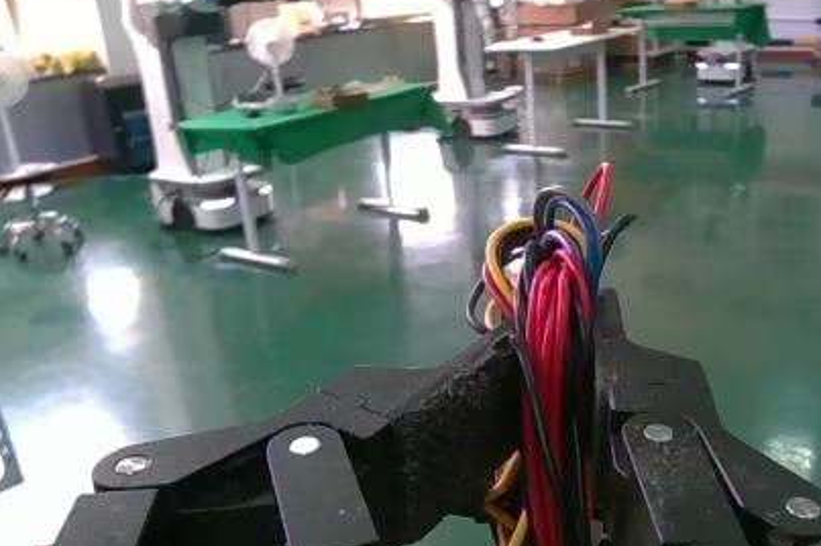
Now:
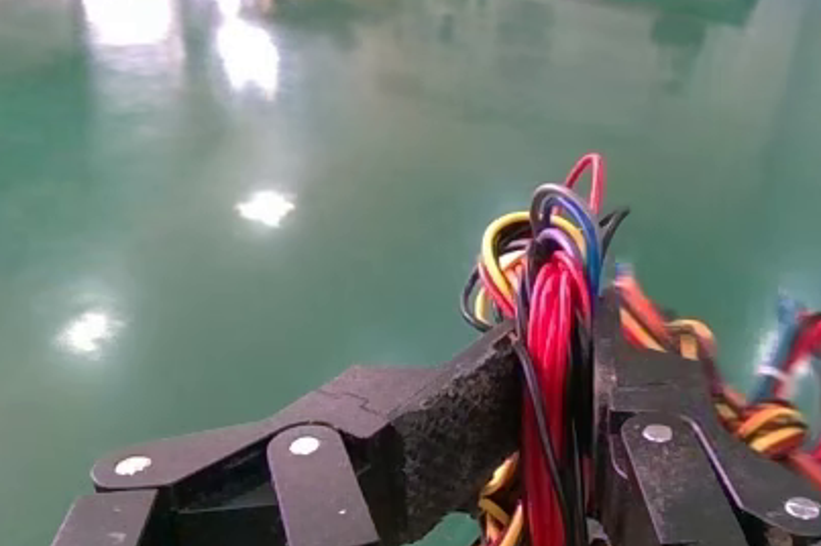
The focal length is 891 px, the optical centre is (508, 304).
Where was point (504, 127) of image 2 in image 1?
[778, 316]
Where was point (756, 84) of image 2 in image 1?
out of view
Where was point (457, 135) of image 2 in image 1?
[732, 326]
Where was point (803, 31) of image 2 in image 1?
out of view
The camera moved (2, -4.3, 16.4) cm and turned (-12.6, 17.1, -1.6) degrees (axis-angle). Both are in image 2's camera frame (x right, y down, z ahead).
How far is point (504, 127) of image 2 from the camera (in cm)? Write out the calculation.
Match in image 1: (778, 316)
Lens distortion: small
With the camera's turn undone = (778, 316) rotated by (12.6, -17.1, 1.6) degrees = (508, 124)
Disparity in x = 508 - 504 = 4 px, too small to triangulate
Depth ≈ 309.4 cm
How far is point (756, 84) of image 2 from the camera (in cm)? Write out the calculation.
Match in image 1: out of view, so can't triangulate
Depth ≈ 374.3 cm
